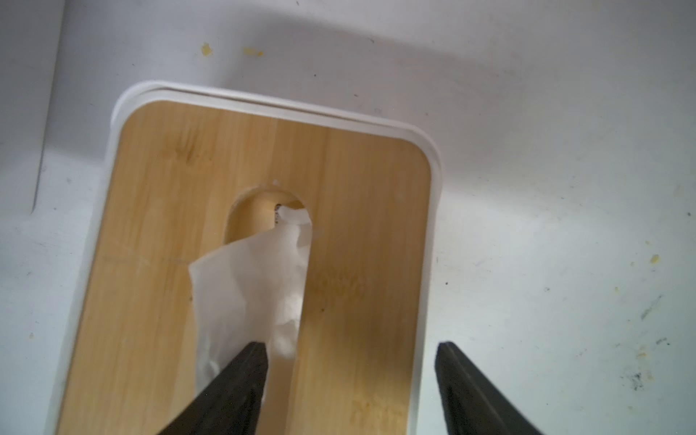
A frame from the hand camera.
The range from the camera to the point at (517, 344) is 19.0 centimetres.
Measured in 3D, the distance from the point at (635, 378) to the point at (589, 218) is 15.1 centimetres.
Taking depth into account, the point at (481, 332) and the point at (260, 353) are 16.9 centimetres apart.
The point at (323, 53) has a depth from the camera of 13.5 centimetres.
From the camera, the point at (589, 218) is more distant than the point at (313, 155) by 6.6 centimetres.
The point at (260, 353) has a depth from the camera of 9.2 centimetres.
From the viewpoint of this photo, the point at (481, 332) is 18.7 centimetres away.
